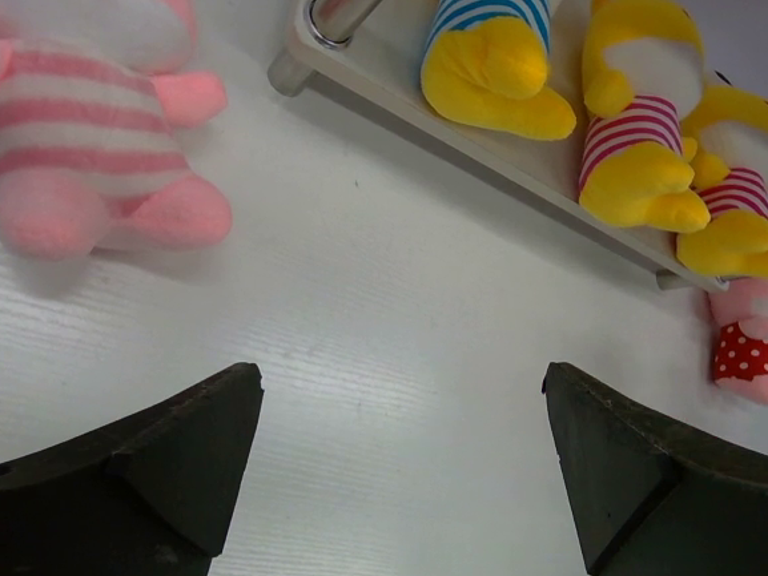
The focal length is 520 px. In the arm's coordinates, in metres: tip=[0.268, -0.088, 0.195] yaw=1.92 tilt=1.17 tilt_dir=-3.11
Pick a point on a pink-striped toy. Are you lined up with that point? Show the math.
Pink-striped toy: at (93, 136)
Spot straight below the gripper: (222, 392)
Error right in the image ≈ -0.078 m
Error up in the image ≈ 0.103 m
Image right, in the arm's axes = (cos(yaw), sin(yaw)) = (cos(1.92), sin(1.92)) = (-0.342, 0.940)
Image up, in the arm's axes = (-sin(yaw), cos(yaw)) = (-0.940, -0.342)
Move = error right * image right + error up * image up = -0.078 * (-0.342, 0.940) + 0.103 * (-0.940, -0.342) = (-0.070, -0.109) m
Goal = tip + move = (0.268, -0.088) + (-0.070, -0.109) = (0.198, -0.197) m
Distance to move = sqrt((-0.070)^2 + (-0.109)^2) = 0.130 m
Lined up (within 0.02 m)? 0.130 >= 0.02, so no
